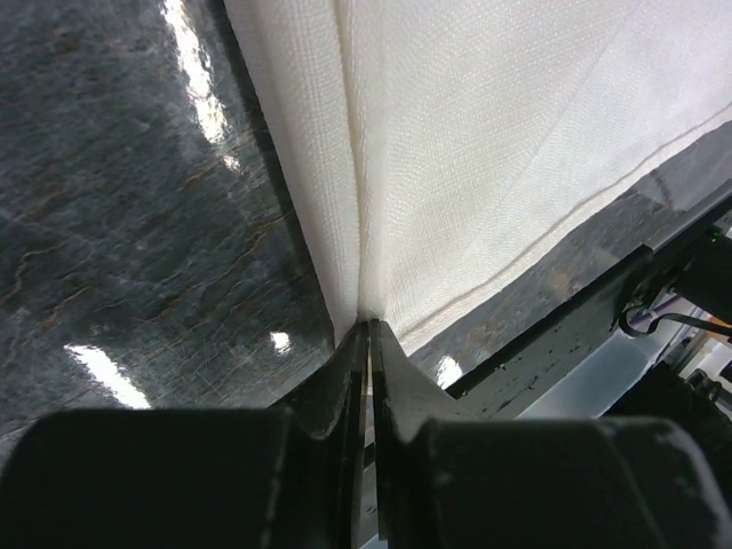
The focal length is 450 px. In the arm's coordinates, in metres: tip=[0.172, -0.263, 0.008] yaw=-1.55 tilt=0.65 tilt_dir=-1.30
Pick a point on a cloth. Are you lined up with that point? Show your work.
Cloth: pixel (451, 134)
Where the gripper would land if it went straight down: (360, 325)
Error right in the picture ≈ 0.031 m
Error up in the picture ≈ 0.059 m
Picture right, in the arm's axes = (cos(yaw), sin(yaw)) = (cos(-1.55), sin(-1.55)) = (0.021, -1.000)
Picture up, in the arm's axes = (-sin(yaw), cos(yaw)) = (1.000, 0.021)
Move = error right × picture right + error up × picture up = 0.031 × (0.021, -1.000) + 0.059 × (1.000, 0.021) = (0.060, -0.030) m
Goal = tip + move = (0.172, -0.263) + (0.060, -0.030) = (0.232, -0.293) m
Length of the move = √(0.060² + (-0.030)²) = 0.067 m
Lined up (within 0.02 m)? 0.067 ≥ 0.02, so no
